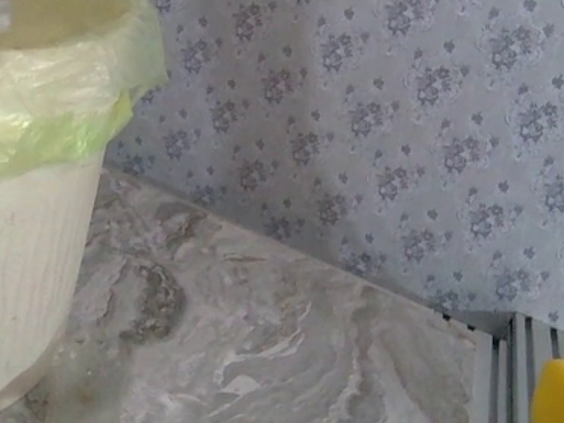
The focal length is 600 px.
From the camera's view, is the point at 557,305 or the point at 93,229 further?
the point at 557,305

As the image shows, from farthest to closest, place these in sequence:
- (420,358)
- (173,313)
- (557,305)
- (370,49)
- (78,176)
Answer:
(557,305) > (370,49) > (420,358) > (173,313) > (78,176)

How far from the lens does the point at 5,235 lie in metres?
0.34

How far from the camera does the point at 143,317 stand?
0.57 meters

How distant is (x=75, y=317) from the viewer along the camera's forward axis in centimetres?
54.3

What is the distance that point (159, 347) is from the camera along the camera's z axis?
54.4 cm

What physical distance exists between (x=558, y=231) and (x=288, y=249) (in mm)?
306

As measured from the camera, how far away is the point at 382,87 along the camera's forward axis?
69.6 cm

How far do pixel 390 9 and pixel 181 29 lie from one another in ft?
0.86

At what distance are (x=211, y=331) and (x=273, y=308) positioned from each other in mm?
82

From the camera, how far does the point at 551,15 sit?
0.61m

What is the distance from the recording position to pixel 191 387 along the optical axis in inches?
20.35

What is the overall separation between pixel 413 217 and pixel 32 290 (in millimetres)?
491

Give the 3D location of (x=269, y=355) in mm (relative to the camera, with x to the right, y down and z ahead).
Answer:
(-13, 136, 578)

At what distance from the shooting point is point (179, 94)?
30.85 inches

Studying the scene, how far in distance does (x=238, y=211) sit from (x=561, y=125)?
408mm

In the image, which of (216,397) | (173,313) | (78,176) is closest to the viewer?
(78,176)

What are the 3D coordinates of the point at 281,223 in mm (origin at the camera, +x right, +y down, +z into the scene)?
(-2, 16, 816)

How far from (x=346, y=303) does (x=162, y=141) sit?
0.34 m

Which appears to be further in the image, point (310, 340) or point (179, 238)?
point (179, 238)

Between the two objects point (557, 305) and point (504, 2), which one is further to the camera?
point (557, 305)

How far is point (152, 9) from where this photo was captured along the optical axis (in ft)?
1.26

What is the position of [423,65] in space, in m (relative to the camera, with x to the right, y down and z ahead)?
(0.157, -0.163, 0.672)
